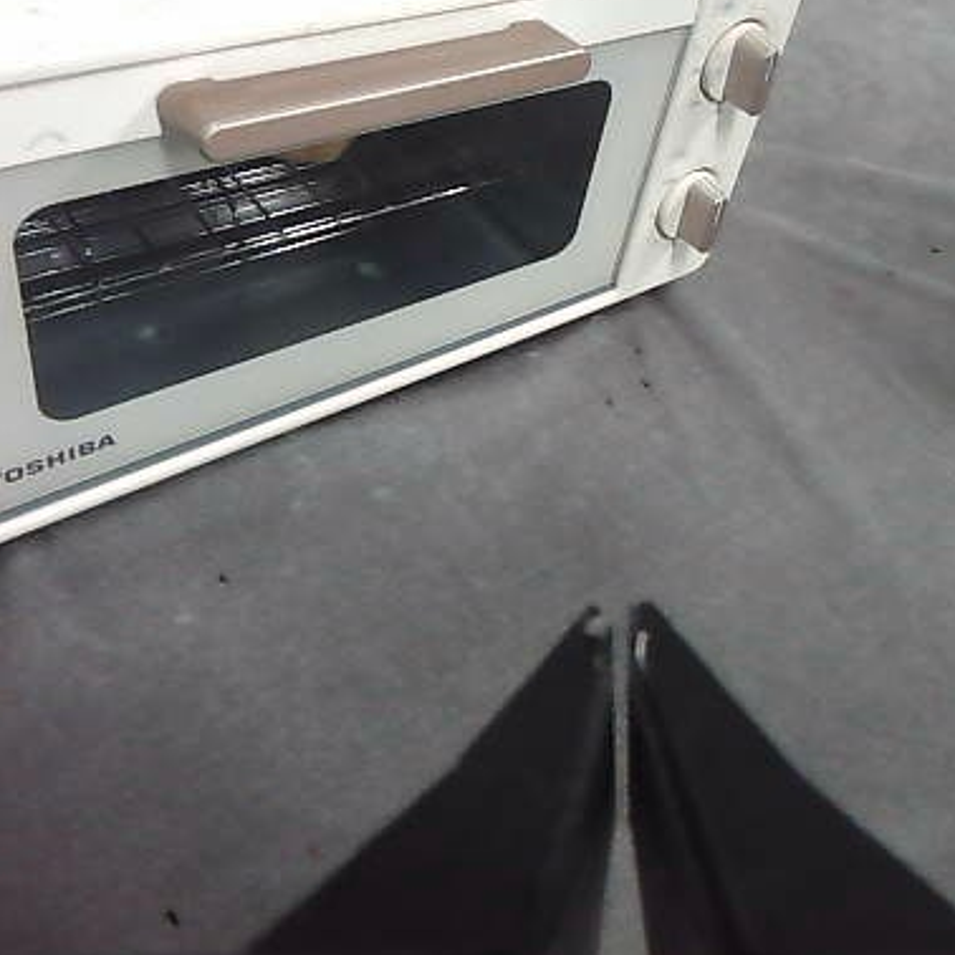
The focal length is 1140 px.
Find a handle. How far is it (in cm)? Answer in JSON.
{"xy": [314, 104], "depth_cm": 32.1}
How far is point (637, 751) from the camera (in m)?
0.10
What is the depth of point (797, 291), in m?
0.64
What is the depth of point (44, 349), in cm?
35.0
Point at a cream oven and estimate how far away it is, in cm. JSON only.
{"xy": [246, 92], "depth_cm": 32.0}
